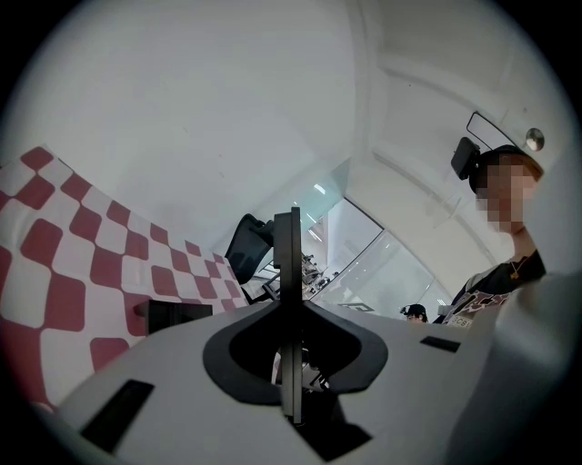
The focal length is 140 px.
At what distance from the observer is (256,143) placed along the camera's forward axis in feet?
2.916

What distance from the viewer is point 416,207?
186.2 cm

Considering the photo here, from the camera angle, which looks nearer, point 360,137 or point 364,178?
point 360,137

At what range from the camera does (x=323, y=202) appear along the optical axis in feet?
6.696

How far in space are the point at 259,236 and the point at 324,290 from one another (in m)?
1.329

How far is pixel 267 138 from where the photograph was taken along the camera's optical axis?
90.3 centimetres

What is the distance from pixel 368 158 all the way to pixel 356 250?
1.831 meters

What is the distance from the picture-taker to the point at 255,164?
1.009 m

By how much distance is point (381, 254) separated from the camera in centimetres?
184.5

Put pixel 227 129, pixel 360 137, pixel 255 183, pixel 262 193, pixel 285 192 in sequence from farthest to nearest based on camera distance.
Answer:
1. pixel 360 137
2. pixel 285 192
3. pixel 262 193
4. pixel 255 183
5. pixel 227 129

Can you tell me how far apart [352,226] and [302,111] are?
211.6 cm

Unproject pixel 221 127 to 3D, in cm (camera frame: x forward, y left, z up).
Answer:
(66.8, 43.3, 64.1)

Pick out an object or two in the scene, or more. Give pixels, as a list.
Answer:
- glass partition (364, 258)

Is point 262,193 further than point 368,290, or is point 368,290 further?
point 368,290

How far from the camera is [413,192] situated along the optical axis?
195.4 centimetres

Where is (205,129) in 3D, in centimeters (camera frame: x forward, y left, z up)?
(61.6, 51.2, 60.5)

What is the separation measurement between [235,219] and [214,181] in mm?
452

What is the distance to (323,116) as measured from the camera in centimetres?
99.7
